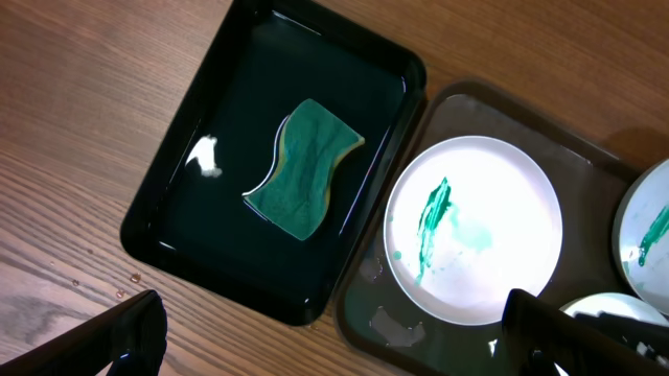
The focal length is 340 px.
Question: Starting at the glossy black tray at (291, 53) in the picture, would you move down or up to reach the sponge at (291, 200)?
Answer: down

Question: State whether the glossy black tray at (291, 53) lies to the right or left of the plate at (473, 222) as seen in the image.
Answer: left

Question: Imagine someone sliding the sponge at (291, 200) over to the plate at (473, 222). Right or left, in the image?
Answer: right

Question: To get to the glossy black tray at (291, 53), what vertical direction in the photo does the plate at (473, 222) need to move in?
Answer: up

